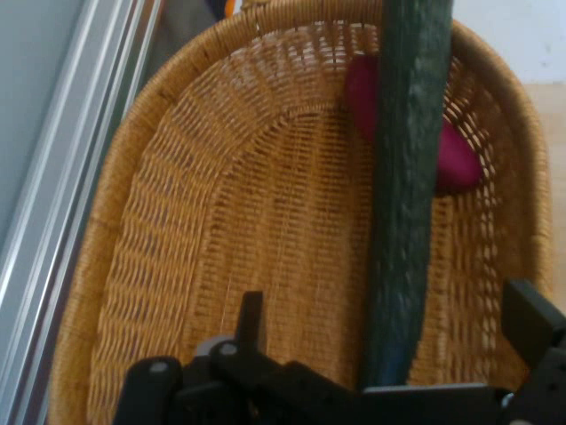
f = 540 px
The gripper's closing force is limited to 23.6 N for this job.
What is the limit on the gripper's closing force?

The gripper's closing force is limited to 23.6 N.

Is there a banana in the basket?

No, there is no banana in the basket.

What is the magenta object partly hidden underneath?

It is partly hidden underneath the dark green cucumber.

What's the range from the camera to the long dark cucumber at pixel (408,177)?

26.0 cm

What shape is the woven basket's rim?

The basket's rim is a rounded oval.

